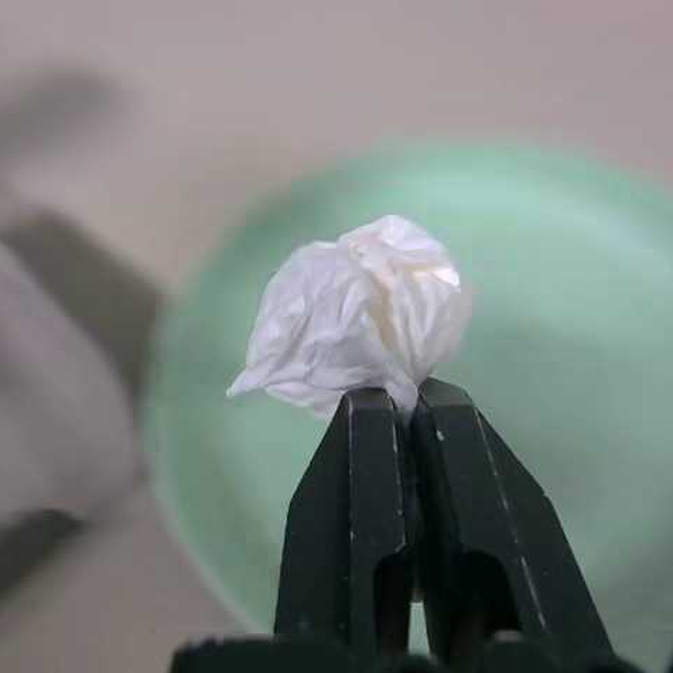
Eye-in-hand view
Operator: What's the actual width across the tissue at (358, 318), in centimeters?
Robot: 3.7
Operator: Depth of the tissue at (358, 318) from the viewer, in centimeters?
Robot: 9.4
